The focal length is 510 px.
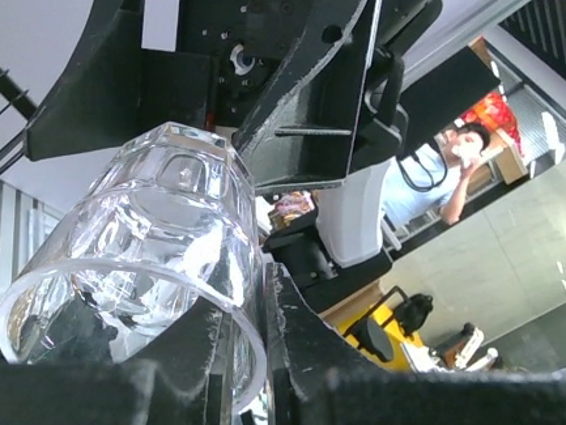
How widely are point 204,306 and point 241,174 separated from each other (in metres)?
0.07

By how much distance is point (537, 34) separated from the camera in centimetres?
406.6

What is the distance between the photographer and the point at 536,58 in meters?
4.14

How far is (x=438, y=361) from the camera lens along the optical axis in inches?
105.16

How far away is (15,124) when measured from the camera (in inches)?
26.28

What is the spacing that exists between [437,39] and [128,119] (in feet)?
2.10

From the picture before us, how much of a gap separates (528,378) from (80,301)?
0.398 feet

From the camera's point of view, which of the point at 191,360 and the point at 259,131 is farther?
the point at 259,131

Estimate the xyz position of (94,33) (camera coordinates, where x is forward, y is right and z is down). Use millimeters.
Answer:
(231, -87, -83)

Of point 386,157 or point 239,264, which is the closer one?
point 239,264

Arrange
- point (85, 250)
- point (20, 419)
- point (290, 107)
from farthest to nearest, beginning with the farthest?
point (290, 107)
point (85, 250)
point (20, 419)

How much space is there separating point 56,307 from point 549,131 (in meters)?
4.47

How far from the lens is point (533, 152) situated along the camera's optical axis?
4052mm

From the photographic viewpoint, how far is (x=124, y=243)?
0.11 metres

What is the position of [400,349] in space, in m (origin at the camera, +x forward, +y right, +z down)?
(3.016, 0.685, 0.802)

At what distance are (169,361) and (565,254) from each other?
15.808ft

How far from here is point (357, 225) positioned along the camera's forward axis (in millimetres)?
492

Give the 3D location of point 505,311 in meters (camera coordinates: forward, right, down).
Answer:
(4.486, 1.913, 0.857)

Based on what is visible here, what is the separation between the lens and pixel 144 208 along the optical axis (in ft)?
0.39

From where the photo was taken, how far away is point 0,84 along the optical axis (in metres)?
0.43

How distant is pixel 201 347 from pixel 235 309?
2.2 cm

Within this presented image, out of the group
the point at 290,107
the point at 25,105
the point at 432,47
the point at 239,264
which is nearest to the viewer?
the point at 239,264

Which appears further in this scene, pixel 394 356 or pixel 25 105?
pixel 394 356
